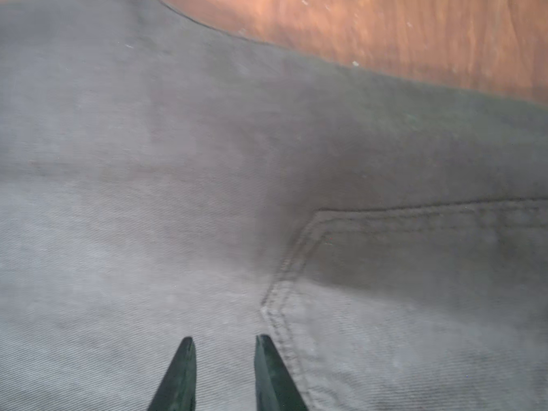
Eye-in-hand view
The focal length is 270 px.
> Camera-to-stitched back pocket at (442, 296) range?
It's 157 mm away.
> Let me know the depth of the spot at pixel (242, 316).
The camera is 154 mm from the spot at pixel (242, 316).
> is the spot at pixel (218, 98) closer than 84 mm to the camera
Yes or no?
no
> What's the camera's distance to the spot at pixel (524, 258)?
157 mm or so.
> Please give distance of the stitched back pocket at (442, 296) from the spot at pixel (253, 126).
Straight line: 127 mm.
> Give the depth of the spot at pixel (46, 60) relative to the camera.
It's roughly 142 mm from the lens.
> How far back from the spot at pixel (179, 401) is the spot at pixel (487, 83) along the optical axis?
About 92 mm further away.
